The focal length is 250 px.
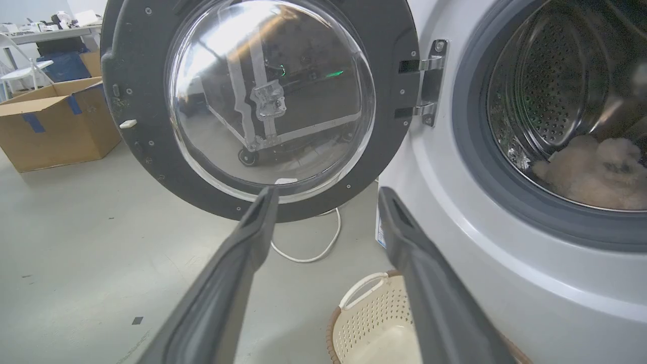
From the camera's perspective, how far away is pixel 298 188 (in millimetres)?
388

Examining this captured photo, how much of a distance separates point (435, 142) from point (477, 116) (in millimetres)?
80

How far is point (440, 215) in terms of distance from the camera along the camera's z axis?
479 millimetres

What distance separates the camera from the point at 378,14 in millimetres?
328

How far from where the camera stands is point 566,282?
1.073ft

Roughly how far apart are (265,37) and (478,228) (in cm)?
45.1

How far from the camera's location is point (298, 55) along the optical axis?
29.4 cm

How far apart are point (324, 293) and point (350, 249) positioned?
0.533 feet

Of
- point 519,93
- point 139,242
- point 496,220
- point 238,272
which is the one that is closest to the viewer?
point 238,272

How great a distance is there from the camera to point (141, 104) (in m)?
0.336

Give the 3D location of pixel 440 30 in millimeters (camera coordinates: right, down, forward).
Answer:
(186, -236, 379)

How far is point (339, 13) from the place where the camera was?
31.9cm

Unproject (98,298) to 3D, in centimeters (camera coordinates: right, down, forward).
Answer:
(-60.9, 32.2, 64.4)

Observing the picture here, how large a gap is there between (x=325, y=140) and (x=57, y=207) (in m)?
1.338

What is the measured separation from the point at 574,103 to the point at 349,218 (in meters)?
0.661

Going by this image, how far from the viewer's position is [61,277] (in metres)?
0.703

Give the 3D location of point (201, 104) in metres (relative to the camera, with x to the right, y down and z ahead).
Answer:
(-0.155, -0.099, 0.319)

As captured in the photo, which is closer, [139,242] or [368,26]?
[368,26]

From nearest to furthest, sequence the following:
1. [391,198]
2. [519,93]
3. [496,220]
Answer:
[391,198], [496,220], [519,93]

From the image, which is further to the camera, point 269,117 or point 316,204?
point 316,204

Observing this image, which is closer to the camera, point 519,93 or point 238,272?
point 238,272

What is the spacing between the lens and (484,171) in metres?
0.394

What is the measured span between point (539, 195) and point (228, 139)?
0.477 m
